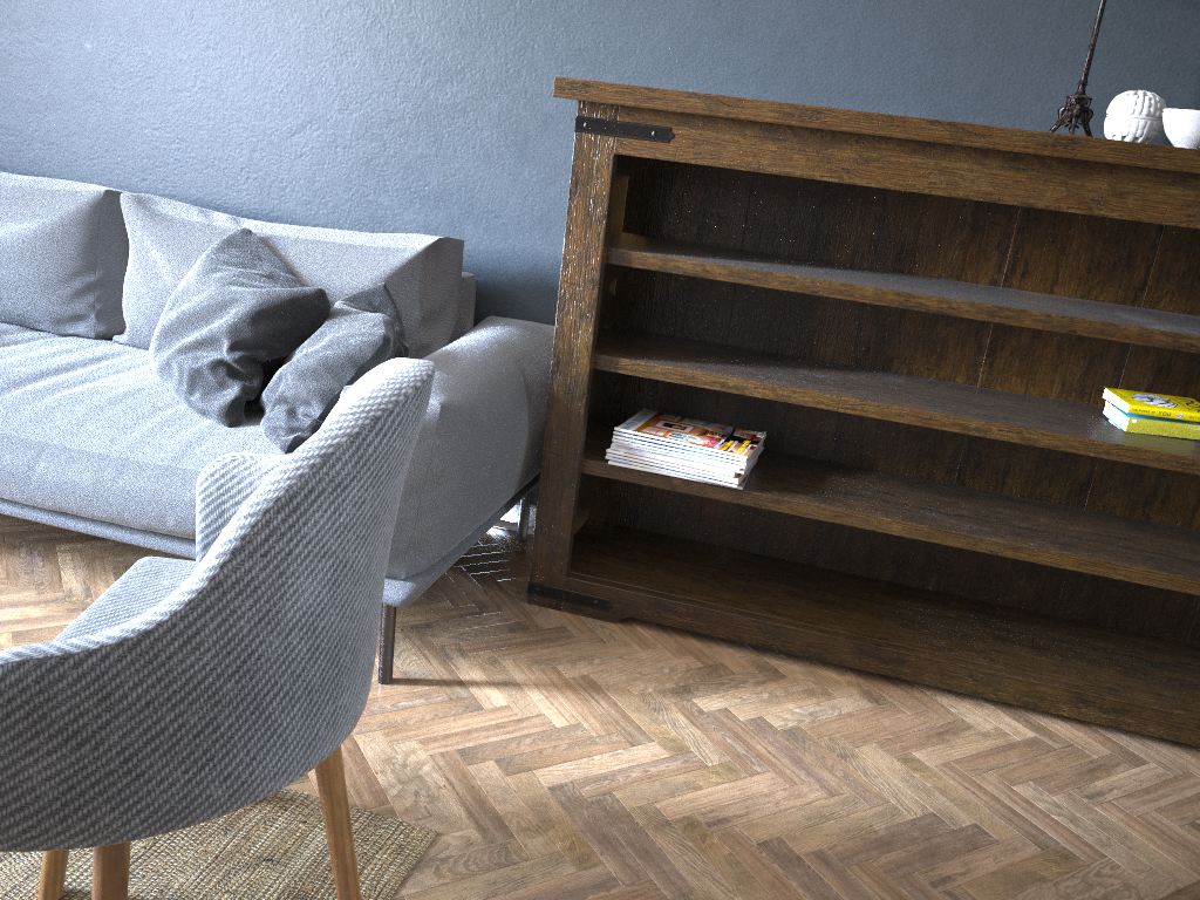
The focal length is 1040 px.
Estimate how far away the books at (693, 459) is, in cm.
239.2
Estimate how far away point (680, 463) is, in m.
2.392
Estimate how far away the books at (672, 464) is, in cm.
239.3
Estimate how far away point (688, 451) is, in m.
2.379
